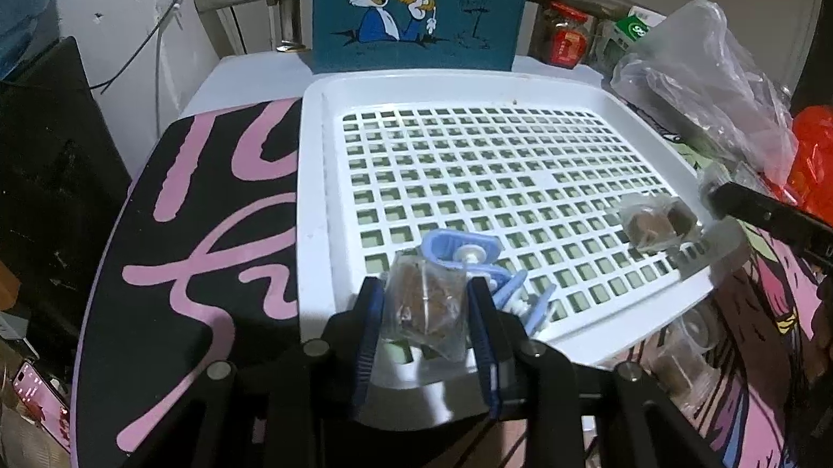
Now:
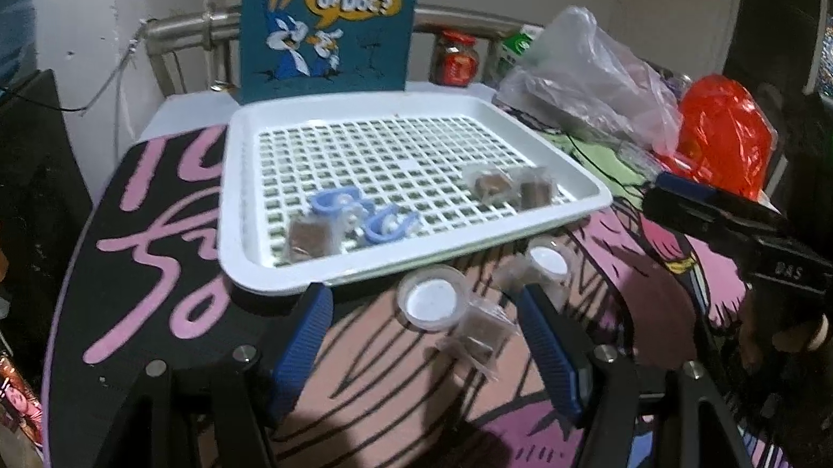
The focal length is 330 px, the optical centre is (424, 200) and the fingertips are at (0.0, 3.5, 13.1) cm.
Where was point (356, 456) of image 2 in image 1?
out of view
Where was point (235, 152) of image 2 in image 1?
[312, 142]
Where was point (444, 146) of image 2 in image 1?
[577, 154]
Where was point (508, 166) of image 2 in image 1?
[649, 189]
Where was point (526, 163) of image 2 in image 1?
[663, 185]
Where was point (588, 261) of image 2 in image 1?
[722, 323]
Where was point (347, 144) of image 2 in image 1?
[461, 141]
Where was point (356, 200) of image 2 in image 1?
[490, 252]
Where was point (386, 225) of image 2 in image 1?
[534, 289]
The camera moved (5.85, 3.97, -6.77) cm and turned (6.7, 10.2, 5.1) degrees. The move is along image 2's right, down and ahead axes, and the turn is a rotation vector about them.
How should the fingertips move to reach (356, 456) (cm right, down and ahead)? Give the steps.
Same point in image 1: out of view, so can't triangulate
Depth ≈ 11.4 cm
Right of the camera ≈ -3.1 cm
Down from the camera ≈ 11.6 cm
Offset = (right, down, depth) − fingertips = (-3.1, 11.6, 11.4) − (0.0, 3.5, 13.1) = (-3.1, 8.1, -1.7) cm
Would the fingertips close on that exact spot? no
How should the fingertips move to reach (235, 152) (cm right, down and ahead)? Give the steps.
Same point in image 1: (312, 142)
Lens distortion: too large to triangulate
Depth ≈ 23.6 cm
Right of the camera ≈ -15.5 cm
Down from the camera ≈ -4.0 cm
Offset = (right, down, depth) − fingertips = (-15.5, -4.0, 23.6) − (0.0, 3.5, 13.1) = (-15.5, -7.5, 10.5) cm
Would the fingertips close on that exact spot? no
